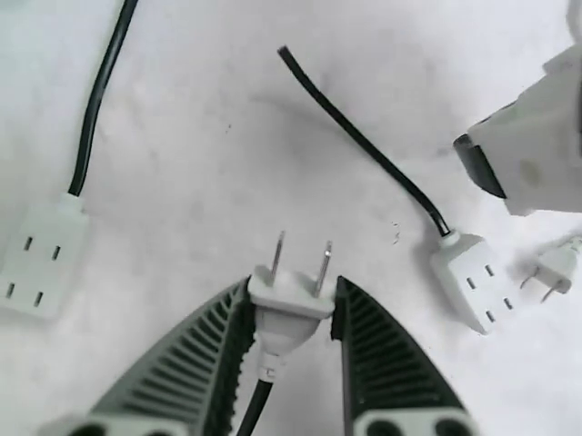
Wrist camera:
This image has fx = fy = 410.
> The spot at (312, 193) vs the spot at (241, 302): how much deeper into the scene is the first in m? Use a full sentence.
The spot at (312, 193) sits deeper in the scene than the spot at (241, 302), by 0.105 metres.
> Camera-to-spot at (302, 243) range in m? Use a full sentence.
The picture puts the spot at (302, 243) at a depth of 0.221 metres.
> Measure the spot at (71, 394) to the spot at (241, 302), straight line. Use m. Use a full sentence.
The estimated distance from the spot at (241, 302) to the spot at (71, 394) is 0.151 metres.
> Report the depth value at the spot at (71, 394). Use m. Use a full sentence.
The z-distance from the camera to the spot at (71, 394) is 0.210 metres.
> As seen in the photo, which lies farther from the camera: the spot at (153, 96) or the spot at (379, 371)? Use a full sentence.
Between the spot at (153, 96) and the spot at (379, 371), the one lying at greater depth is the spot at (153, 96).
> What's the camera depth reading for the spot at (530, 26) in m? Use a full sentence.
Relative to the camera, the spot at (530, 26) sits at a depth of 0.210 metres.
